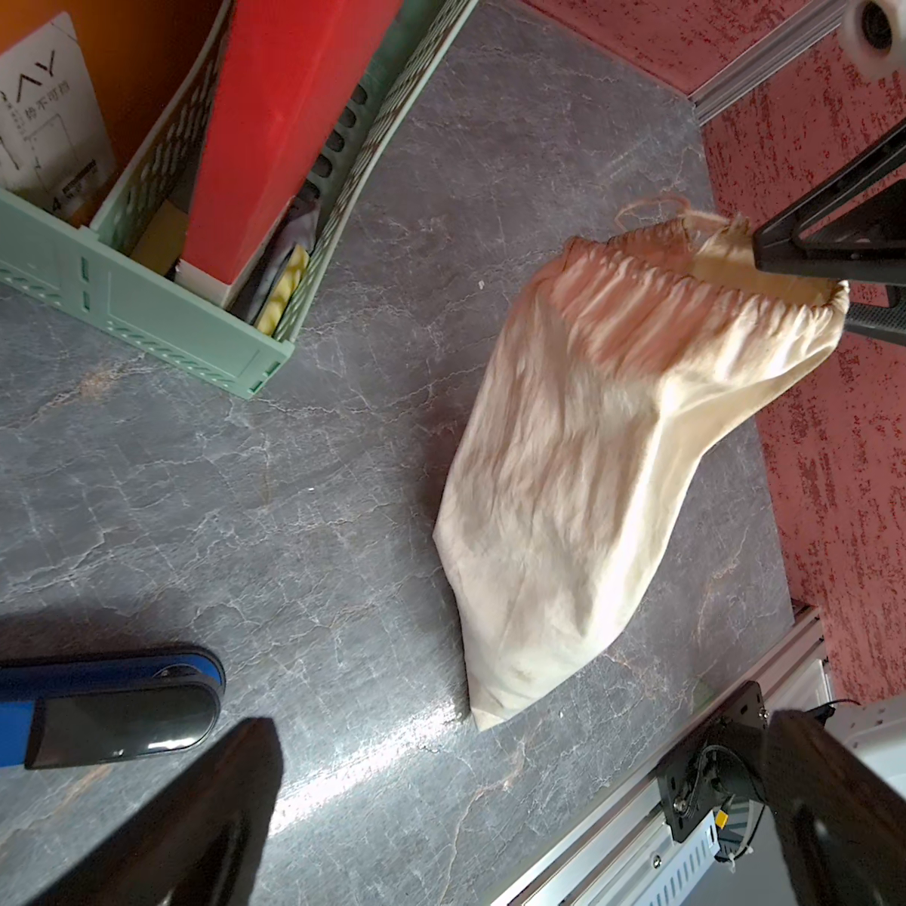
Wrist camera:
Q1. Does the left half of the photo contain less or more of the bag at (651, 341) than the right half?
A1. less

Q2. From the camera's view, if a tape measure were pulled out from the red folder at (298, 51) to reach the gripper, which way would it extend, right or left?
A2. right

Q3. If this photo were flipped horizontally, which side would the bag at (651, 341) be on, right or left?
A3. left

